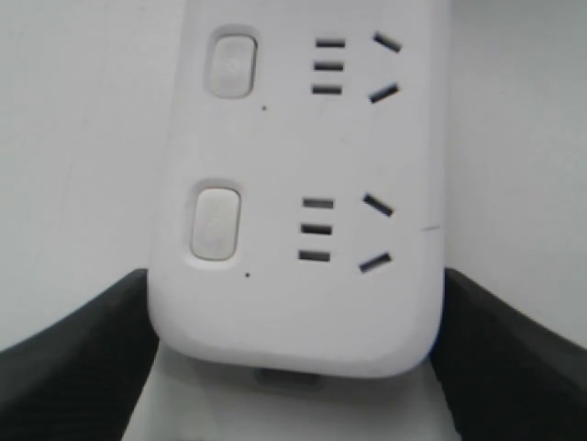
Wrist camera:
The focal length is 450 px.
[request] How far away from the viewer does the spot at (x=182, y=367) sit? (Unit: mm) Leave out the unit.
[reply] 133
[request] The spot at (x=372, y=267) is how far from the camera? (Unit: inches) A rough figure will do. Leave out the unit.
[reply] 4
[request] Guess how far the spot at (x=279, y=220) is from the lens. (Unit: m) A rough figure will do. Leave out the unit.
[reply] 0.11
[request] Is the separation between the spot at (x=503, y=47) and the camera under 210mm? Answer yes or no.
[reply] Yes
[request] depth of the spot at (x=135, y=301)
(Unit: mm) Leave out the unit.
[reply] 103
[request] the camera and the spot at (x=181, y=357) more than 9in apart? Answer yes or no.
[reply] No
